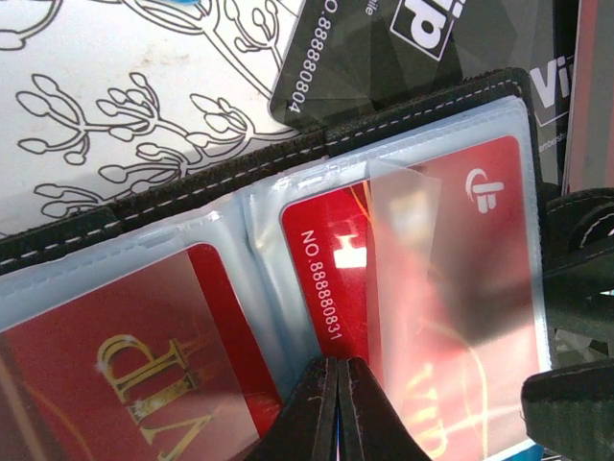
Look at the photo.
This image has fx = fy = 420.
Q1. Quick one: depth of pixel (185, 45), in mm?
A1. 75mm

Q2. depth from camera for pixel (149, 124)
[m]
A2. 0.08m

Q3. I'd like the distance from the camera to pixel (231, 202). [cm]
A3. 8cm

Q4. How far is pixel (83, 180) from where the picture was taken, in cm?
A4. 7cm

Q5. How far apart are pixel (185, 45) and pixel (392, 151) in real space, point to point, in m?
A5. 0.04m

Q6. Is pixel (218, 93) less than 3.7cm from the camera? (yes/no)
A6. No

